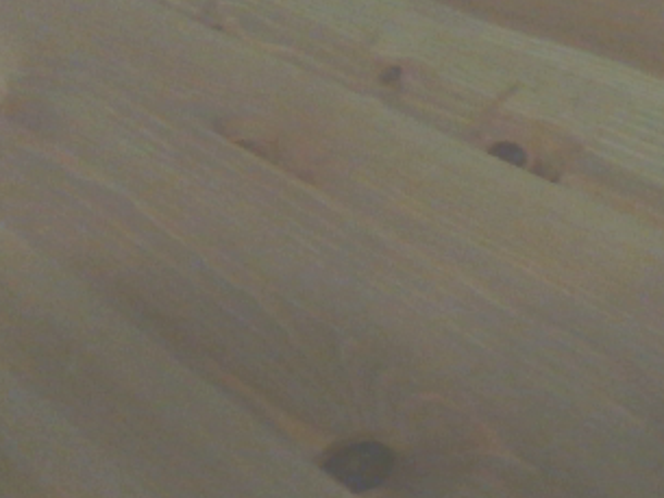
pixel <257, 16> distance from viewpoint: 64.4 centimeters
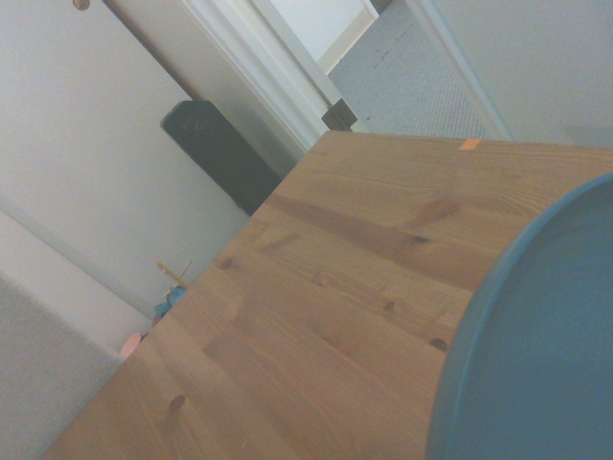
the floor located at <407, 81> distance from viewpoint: 313.6 centimeters
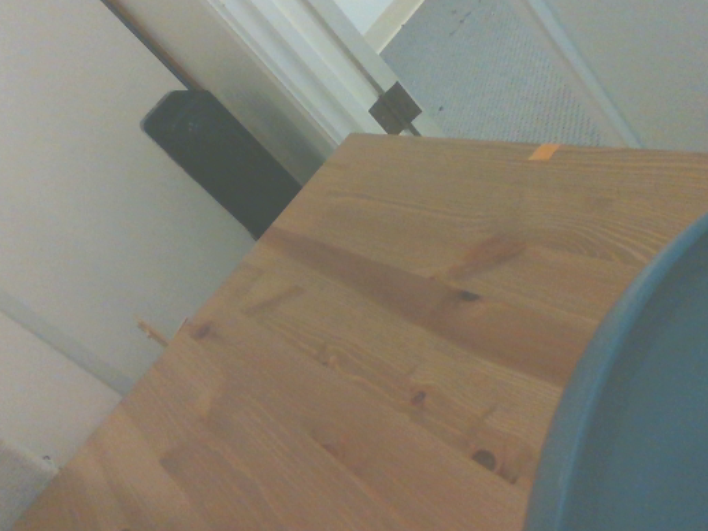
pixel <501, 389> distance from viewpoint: 47.9 centimeters
